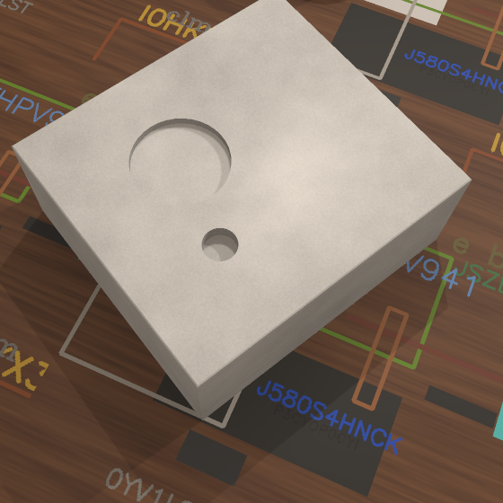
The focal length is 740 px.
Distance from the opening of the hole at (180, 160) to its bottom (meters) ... 0.004
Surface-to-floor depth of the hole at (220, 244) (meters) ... 0.006
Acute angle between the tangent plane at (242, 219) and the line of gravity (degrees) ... 90
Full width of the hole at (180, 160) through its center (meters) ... 0.042
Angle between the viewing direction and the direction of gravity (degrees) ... 25
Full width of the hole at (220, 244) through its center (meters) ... 0.014
